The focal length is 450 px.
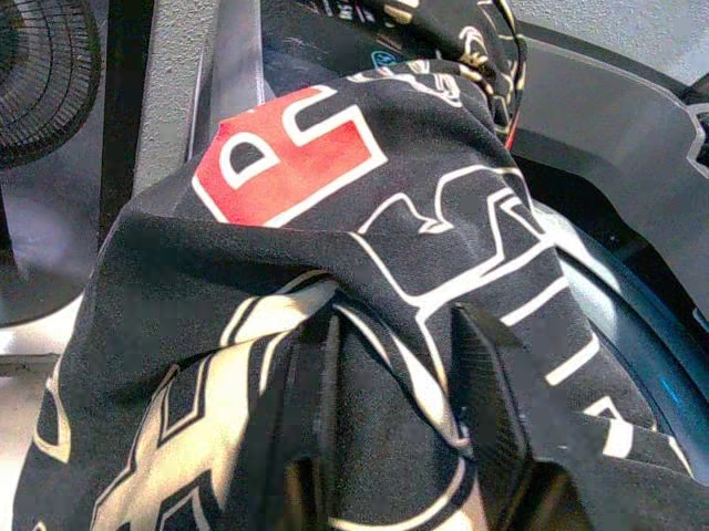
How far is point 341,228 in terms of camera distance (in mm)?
131

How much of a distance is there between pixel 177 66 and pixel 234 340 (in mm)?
424

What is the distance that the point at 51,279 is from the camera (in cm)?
72.5

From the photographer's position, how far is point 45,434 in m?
0.15

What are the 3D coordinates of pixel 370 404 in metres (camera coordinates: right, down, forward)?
(0.004, 0.033, 0.100)

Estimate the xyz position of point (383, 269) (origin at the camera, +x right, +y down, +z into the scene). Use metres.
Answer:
(0.007, 0.002, 0.109)

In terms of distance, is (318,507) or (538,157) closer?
(318,507)

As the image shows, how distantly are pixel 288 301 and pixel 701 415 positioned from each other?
40.8cm

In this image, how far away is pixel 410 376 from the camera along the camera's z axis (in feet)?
0.34

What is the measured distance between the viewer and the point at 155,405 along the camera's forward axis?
121mm

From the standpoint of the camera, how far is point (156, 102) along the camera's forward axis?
0.47m

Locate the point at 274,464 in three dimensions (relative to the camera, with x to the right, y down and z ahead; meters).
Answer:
(-0.013, 0.032, 0.070)

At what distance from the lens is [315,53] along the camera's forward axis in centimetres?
20.4

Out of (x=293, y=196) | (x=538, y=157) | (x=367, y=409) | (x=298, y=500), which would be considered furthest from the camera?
(x=538, y=157)

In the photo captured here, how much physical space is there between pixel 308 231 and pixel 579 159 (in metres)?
0.34

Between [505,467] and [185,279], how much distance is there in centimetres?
8.8

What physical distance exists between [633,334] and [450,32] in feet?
1.03

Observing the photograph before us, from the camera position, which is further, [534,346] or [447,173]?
[447,173]

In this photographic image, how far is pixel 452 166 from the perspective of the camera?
144mm

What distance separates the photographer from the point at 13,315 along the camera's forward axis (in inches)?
26.78

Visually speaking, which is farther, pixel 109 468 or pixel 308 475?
pixel 109 468

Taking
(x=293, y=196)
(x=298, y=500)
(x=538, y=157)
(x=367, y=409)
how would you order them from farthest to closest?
(x=538, y=157) → (x=293, y=196) → (x=367, y=409) → (x=298, y=500)

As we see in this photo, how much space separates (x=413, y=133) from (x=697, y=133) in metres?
0.32
